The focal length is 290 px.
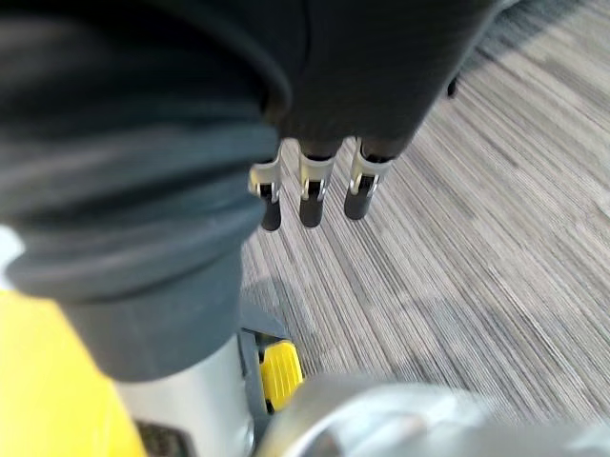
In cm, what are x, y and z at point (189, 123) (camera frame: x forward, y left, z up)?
(4.9, 1.8, 2.0)

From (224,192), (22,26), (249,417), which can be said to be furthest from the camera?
(249,417)

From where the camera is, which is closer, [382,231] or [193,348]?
[193,348]

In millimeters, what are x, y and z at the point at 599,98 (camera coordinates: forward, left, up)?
(545, -592, 277)

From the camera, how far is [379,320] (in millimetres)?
560

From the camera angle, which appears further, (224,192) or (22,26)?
(224,192)

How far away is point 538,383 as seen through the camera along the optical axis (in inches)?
16.96

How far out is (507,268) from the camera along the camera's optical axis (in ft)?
1.659

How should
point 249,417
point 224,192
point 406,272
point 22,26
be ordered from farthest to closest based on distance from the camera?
point 406,272 > point 249,417 > point 224,192 > point 22,26

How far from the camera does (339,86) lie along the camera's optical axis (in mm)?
59

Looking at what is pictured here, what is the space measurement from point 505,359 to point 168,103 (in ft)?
1.913

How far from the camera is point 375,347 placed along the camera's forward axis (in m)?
0.544

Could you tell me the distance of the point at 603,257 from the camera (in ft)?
1.488

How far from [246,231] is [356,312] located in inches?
22.03

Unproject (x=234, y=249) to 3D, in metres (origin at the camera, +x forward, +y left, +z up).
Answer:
(0.062, 0.013, -0.002)

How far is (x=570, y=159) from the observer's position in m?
0.529

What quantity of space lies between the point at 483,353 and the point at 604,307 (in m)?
0.188

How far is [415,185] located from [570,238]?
0.281 metres

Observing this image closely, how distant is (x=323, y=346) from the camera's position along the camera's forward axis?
0.586 meters

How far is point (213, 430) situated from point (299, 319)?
0.577 m

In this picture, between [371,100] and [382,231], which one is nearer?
[371,100]

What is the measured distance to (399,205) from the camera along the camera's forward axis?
636mm

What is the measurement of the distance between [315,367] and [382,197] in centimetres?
39.6
